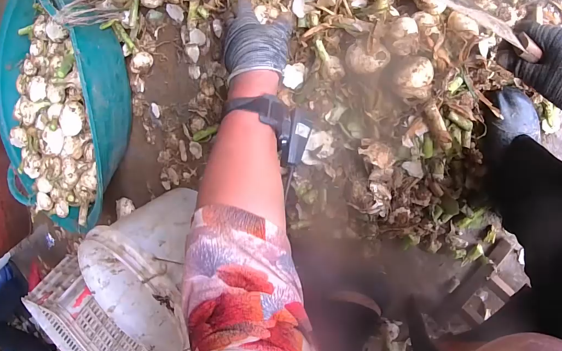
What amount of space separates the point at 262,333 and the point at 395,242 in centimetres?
41.9

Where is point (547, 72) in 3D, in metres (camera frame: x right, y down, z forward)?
(0.245, -0.097, 0.232)

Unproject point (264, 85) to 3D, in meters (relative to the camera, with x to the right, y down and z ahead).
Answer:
(-0.020, -0.096, 0.357)

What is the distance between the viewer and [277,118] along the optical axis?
1.161ft

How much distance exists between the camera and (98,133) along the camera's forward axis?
0.508m

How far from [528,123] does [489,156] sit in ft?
0.268

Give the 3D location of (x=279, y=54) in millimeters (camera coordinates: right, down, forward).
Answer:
(-6, -139, 376)

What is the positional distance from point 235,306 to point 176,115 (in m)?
0.477

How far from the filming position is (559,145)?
419mm

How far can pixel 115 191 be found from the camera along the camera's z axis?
2.701ft

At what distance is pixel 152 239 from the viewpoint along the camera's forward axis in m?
0.525

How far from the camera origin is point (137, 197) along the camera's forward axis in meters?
0.789

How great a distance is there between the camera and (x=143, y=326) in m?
0.610

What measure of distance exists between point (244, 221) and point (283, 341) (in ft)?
0.348

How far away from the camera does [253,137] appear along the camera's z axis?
0.332 meters

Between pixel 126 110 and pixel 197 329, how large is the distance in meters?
0.522

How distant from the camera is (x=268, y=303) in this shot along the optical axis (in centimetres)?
26.5
